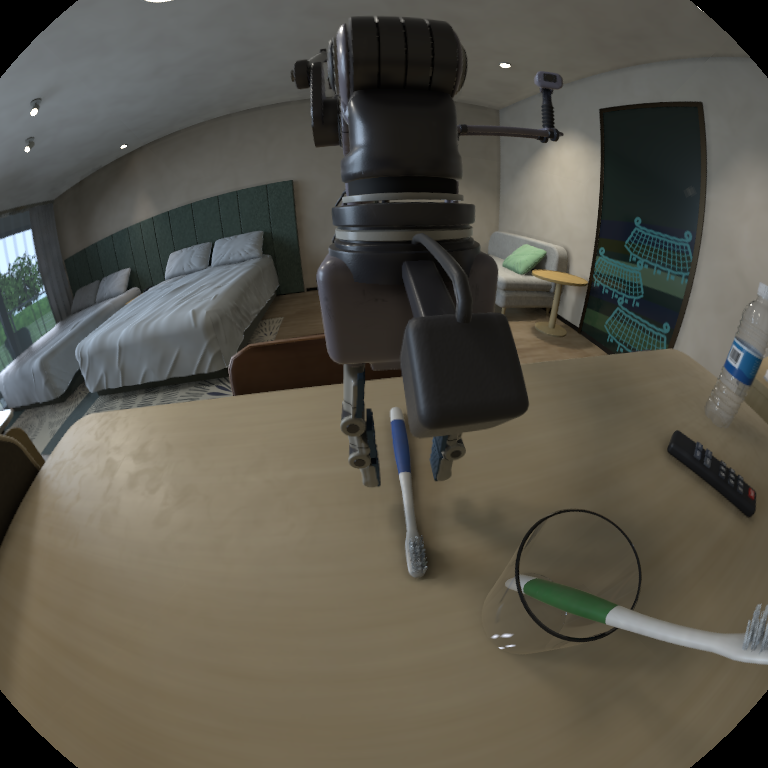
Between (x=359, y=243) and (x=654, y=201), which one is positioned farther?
(x=654, y=201)

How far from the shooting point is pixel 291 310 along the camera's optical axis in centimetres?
320.3

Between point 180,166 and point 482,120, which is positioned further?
point 482,120

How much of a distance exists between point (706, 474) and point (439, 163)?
0.410 meters

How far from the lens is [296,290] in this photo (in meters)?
3.751

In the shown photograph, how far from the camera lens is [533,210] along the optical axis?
2806 millimetres

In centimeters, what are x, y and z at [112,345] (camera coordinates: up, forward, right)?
(29.8, 159.3, -209.9)

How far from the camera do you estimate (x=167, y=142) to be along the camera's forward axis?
2219mm

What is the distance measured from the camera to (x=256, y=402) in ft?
1.166

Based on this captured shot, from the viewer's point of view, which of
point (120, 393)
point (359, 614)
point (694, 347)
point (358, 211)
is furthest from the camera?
point (120, 393)

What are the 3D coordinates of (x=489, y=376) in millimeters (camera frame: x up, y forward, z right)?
(1, 56, 21)

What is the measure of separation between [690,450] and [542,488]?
22.3 cm

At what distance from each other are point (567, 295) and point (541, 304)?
0.328m

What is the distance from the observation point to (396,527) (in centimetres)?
21.3

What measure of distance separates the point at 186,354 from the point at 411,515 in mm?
2118

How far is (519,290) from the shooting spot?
8.628 ft

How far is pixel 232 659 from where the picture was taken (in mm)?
116

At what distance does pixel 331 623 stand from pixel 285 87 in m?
3.980

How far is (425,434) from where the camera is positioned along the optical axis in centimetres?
6.4

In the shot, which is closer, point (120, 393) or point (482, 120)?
point (120, 393)

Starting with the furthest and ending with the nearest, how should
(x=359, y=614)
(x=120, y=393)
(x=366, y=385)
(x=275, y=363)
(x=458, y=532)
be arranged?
(x=120, y=393), (x=275, y=363), (x=366, y=385), (x=458, y=532), (x=359, y=614)

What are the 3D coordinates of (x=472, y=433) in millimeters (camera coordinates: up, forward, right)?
(-52, 298, 93)

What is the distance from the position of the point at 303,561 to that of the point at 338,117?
0.315 m
